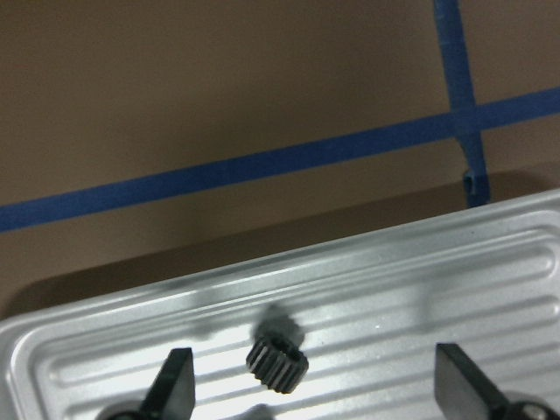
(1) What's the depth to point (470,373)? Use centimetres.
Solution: I'd say 12.3 cm.
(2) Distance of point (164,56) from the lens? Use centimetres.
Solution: The camera is 15.5 cm from point (164,56).
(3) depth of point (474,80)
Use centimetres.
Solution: 15.9 cm, roughly.
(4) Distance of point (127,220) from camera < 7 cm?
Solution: nope
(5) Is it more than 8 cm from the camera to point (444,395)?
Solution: yep
